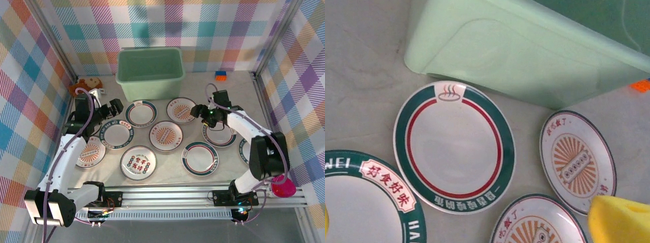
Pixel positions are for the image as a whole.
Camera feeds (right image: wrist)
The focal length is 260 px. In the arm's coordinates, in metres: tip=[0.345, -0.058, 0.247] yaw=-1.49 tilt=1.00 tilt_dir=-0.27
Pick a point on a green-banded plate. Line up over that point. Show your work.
Green-banded plate: pixel (346, 217)
Where the gripper would land: (356, 229)
Offset right in the picture ≈ -0.012 m
Offset up in the picture ≈ 0.012 m
Picture right, in the arm's axes = (cos(yaw), sin(yaw)) = (cos(-1.49), sin(-1.49)) = (0.081, -0.997)
Picture up, in the arm's axes = (-sin(yaw), cos(yaw)) = (0.997, 0.081)
Move = offset right × picture right + offset up × picture up = -0.012 × (0.081, -0.997) + 0.012 × (0.997, 0.081) = (0.011, 0.013) m
Goal = tip + move = (0.345, -0.058) + (0.011, 0.013) = (0.356, -0.045) m
Length of the move = √(0.011² + 0.013²) = 0.017 m
Lined up already (within 0.02 m)? 0.017 < 0.02, so yes
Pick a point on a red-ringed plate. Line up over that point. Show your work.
Red-ringed plate: pixel (454, 148)
Where the gripper would land: (356, 229)
Offset right in the picture ≈ 0.114 m
Offset up in the picture ≈ 0.106 m
Picture right, in the arm's axes = (cos(yaw), sin(yaw)) = (cos(-1.49), sin(-1.49)) = (0.081, -0.997)
Picture up, in the arm's axes = (-sin(yaw), cos(yaw)) = (0.997, 0.081)
Move = offset right × picture right + offset up × picture up = 0.114 × (0.081, -0.997) + 0.106 × (0.997, 0.081) = (0.115, -0.105) m
Goal = tip + move = (0.345, -0.058) + (0.115, -0.105) = (0.460, -0.163) m
Length of the move = √(0.115² + (-0.105)²) = 0.156 m
Lined up already (within 0.02 m)? 0.156 ≥ 0.02, so no
